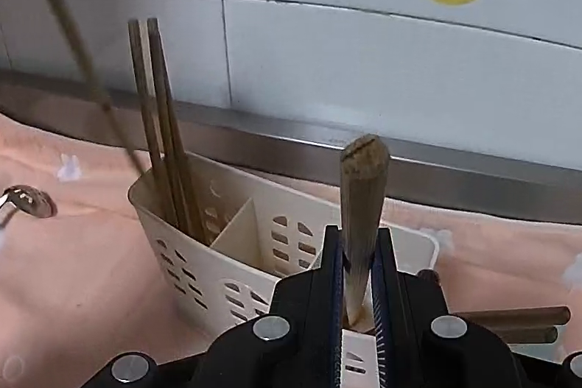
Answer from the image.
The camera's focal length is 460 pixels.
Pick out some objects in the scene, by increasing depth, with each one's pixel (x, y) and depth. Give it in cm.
1. wooden chopstick: [161, 191]; 29.4 cm
2. wooden chopstick: [183, 189]; 30.8 cm

